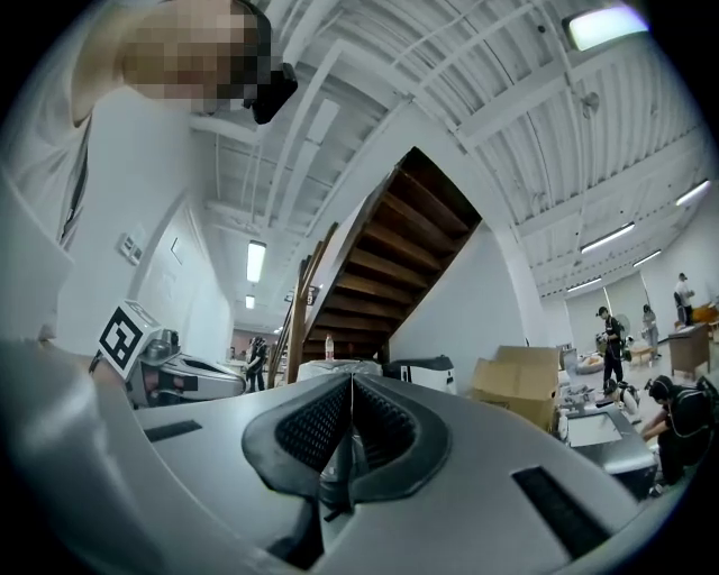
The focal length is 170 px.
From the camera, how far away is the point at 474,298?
1581 millimetres

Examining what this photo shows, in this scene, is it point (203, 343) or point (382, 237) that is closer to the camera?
point (382, 237)

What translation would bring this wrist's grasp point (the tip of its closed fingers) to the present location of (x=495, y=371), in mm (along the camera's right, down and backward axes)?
(930, 514, -777)

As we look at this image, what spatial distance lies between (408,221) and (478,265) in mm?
950

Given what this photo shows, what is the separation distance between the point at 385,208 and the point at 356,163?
0.406m

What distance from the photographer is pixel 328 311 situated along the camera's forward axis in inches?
72.52

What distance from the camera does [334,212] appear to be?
56.01 inches

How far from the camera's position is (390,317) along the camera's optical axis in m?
2.069

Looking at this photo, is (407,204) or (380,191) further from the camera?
(407,204)

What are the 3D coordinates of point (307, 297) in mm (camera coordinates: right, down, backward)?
(-629, 126, -2026)

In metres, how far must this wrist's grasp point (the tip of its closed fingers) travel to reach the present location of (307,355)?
2.116

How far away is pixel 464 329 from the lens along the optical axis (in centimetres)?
159.3

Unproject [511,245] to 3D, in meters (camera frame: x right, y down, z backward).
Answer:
(1.867, -0.506, -1.620)

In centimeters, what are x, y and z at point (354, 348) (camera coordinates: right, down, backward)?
(-5.7, 86.4, -228.0)

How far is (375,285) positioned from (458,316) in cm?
97.3

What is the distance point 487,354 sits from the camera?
4.459ft

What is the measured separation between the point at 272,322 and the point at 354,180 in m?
4.044

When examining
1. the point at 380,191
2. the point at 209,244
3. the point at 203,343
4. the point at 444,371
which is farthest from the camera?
the point at 203,343

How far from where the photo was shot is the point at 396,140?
0.852 meters

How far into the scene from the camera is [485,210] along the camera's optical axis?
4.313 ft

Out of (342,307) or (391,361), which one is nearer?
(342,307)

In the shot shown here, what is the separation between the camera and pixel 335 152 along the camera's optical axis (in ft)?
3.685

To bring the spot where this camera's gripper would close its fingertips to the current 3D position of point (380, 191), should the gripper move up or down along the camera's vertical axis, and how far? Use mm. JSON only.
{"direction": "up", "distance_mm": 749}

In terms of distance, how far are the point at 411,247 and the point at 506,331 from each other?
48.59 inches

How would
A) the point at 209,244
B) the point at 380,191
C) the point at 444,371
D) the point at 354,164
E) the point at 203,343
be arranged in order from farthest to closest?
the point at 203,343 > the point at 209,244 > the point at 444,371 > the point at 380,191 > the point at 354,164

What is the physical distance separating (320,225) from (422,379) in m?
1.719

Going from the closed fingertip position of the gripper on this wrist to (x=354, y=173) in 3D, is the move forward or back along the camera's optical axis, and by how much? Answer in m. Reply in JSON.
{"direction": "forward", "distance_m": 0.965}
